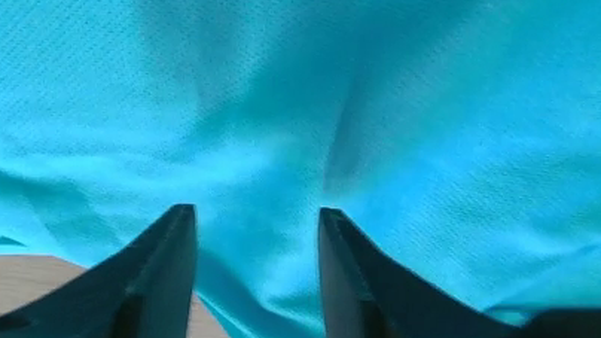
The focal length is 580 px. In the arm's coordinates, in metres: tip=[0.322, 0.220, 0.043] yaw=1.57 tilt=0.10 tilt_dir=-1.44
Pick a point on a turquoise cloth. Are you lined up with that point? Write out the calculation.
Turquoise cloth: pixel (433, 12)
Where the gripper would land: (265, 138)
Gap right in the image ≈ 0.037 m
Gap up in the image ≈ 0.047 m
Image right, in the arm's axes = (cos(yaw), sin(yaw)) = (cos(1.57), sin(1.57)) = (0.001, 1.000)
Image up, in the arm's axes = (-sin(yaw), cos(yaw)) = (-1.000, 0.001)
Move = gap right · image right + gap up · image up = 0.037 · (0.001, 1.000) + 0.047 · (-1.000, 0.001) = (-0.047, 0.037) m
Goal = tip + move = (0.322, 0.220) + (-0.047, 0.037) = (0.275, 0.257) m
Distance to move = √((-0.047)² + 0.037²) = 0.060 m
Lined up (within 0.02 m)? 0.060 ≥ 0.02, so no
